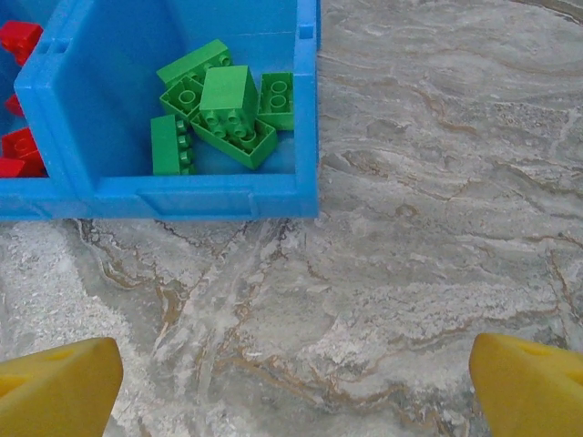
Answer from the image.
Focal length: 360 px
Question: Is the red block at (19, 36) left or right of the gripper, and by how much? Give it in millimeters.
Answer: Left by 226 mm.

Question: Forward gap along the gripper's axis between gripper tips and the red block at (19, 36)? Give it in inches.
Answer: 10.2 in.

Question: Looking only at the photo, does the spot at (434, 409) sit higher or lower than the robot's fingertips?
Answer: Lower.

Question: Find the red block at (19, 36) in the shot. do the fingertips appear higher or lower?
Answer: Lower.

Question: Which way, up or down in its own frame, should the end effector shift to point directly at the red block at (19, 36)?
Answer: Up.

